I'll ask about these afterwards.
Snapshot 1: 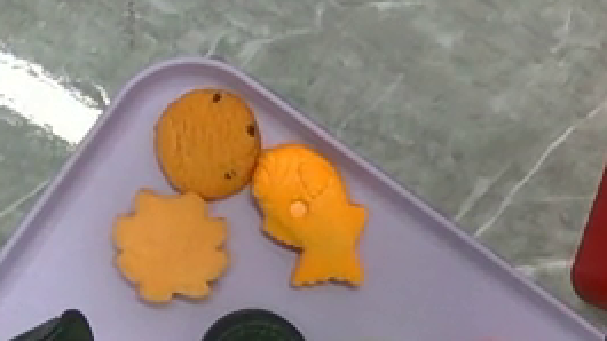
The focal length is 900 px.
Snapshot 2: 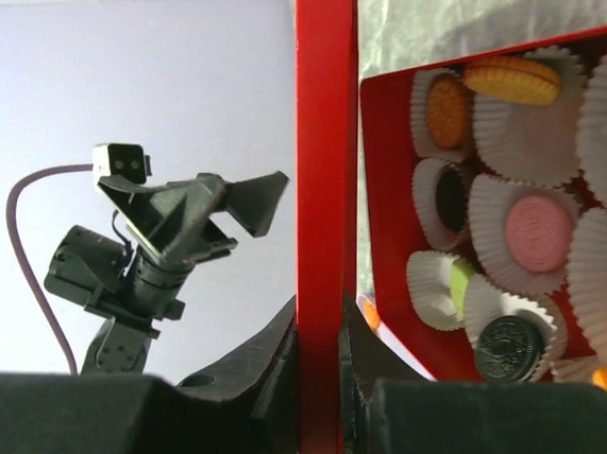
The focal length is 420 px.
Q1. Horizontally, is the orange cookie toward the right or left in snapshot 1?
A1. Left.

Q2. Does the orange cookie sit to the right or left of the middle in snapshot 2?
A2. Right.

